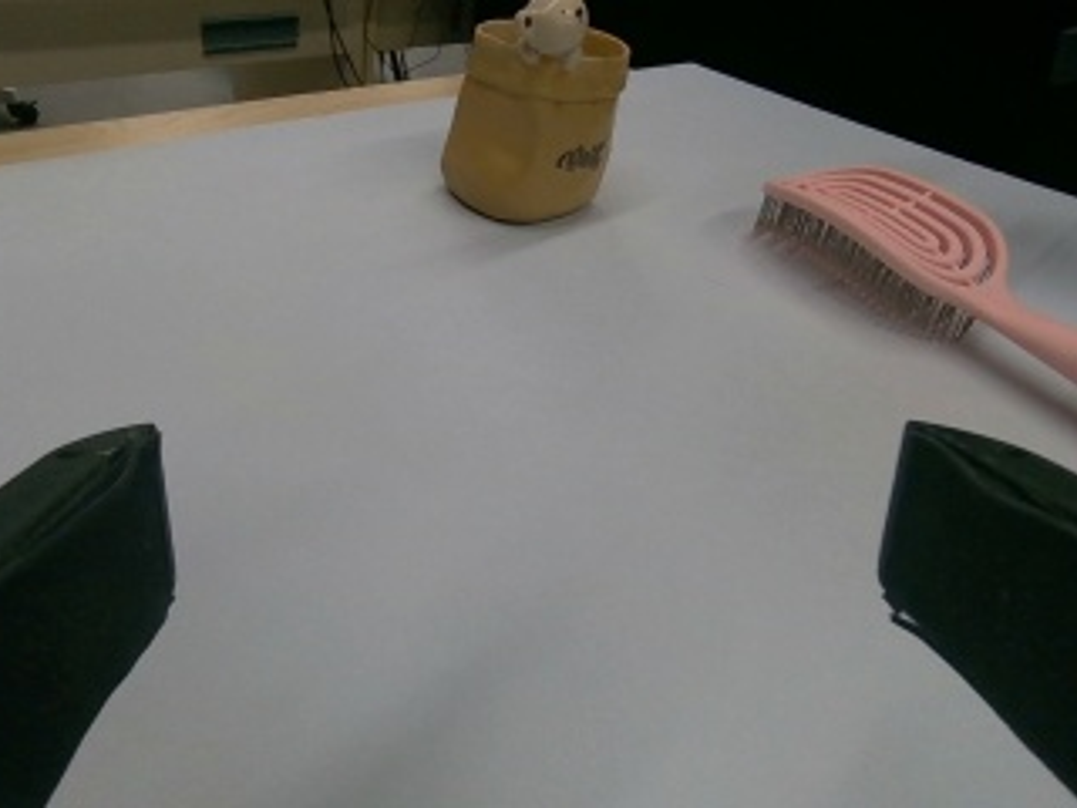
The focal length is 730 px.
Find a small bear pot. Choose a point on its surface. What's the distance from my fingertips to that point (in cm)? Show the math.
Where the fingertips would meet: pixel (510, 452), depth ≈ 11.4 cm
Small bear pot: pixel (533, 112), depth ≈ 32.5 cm
Ahead = object depth - fingertip depth = 32.5 - 11.4 = 21.1 cm
Right of the fingertips ≈ 2.8 cm
Down from the fingertips ≈ -13.7 cm
Distance = √(ahead² + right² + down²) = √(21.1² + 2.8² + (-13.7)²) = 25.3 cm
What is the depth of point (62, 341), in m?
0.246
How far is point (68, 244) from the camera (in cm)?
29.6
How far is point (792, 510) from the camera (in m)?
0.225
